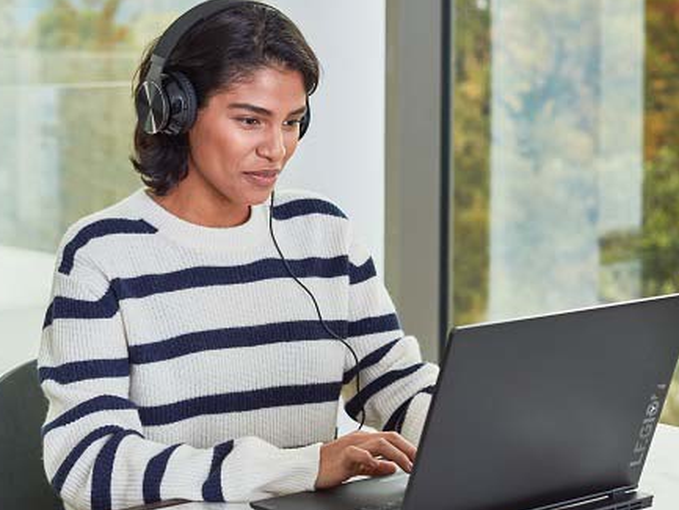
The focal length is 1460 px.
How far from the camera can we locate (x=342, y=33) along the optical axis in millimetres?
3238

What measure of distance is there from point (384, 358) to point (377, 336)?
4cm

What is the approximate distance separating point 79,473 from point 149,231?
36cm

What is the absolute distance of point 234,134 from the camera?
1885 mm

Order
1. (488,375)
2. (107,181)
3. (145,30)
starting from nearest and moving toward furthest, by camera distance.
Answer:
(488,375), (107,181), (145,30)

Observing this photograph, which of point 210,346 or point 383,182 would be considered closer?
point 210,346

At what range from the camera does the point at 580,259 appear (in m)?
2.98

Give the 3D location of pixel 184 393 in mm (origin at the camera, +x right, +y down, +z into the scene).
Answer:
(-203, 180, 1901)

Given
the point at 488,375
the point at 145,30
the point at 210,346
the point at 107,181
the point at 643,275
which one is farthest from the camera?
the point at 145,30

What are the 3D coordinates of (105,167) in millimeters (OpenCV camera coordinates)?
(-651, -245, 4043)

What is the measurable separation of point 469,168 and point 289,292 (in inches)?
49.1

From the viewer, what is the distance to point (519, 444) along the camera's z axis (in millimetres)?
1484

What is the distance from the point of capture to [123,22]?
499 centimetres

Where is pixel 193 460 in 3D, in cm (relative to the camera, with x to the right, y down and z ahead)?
(-17, 23, 166)

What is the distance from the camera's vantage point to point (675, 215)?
2.79 meters

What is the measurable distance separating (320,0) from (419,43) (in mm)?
267

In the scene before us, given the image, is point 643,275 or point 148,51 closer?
point 148,51

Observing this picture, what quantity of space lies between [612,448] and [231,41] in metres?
0.71

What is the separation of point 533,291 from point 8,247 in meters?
1.69

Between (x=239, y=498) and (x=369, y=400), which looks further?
(x=369, y=400)

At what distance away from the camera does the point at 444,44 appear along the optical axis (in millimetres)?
3192

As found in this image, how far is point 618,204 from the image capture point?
9.45 feet

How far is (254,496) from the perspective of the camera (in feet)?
5.34
